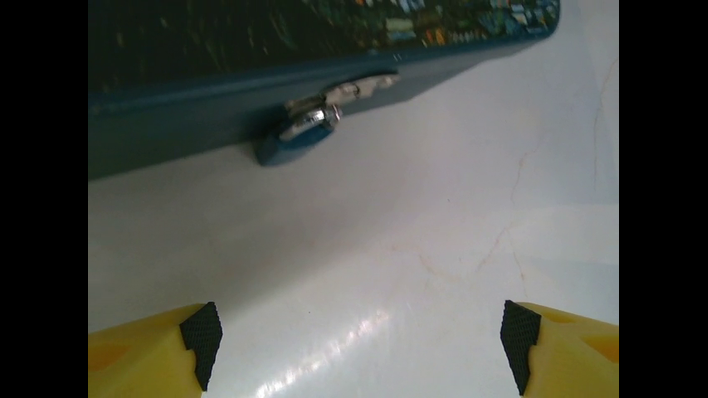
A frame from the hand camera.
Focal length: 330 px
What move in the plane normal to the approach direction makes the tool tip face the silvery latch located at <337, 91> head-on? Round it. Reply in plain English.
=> Correction is 0.01 metres left and 0.06 metres up.
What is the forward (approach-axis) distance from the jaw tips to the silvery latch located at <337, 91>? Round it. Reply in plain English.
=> Close to 0.01 metres.
